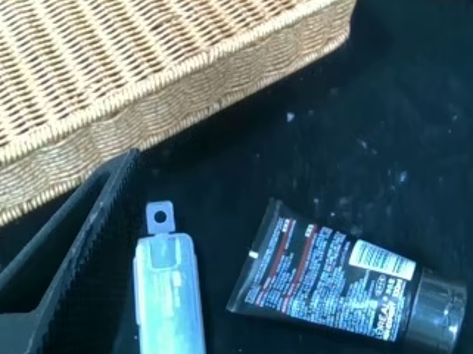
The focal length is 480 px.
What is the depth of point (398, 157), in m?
0.34
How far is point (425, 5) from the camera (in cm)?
39.9
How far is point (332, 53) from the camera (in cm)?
37.1
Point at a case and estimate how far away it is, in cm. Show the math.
Pixel: (171, 338)
Endpoints: (136, 322), (202, 316)
Size in pixels = sqrt((202 - 136)^2 + (322 - 316)^2) = 66 px
Physical size: about 3.7 cm
Depth = focal length * physical size / size in pixels = 480 * 3.7 / 66 = 26.9 cm
